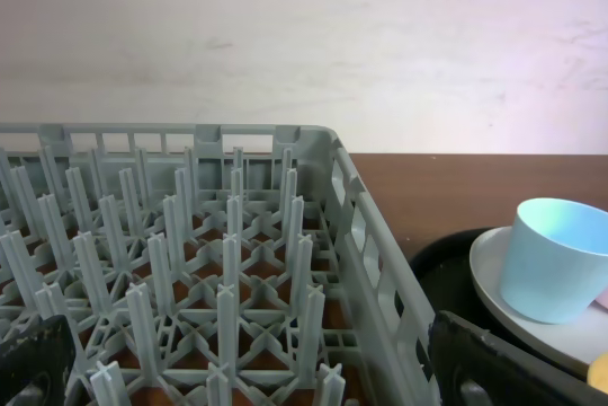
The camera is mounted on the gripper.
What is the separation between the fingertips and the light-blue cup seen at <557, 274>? About 28.9cm.
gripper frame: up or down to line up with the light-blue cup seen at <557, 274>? Down.
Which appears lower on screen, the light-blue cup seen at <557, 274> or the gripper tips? The gripper tips.
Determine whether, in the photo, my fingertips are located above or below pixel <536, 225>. Below.
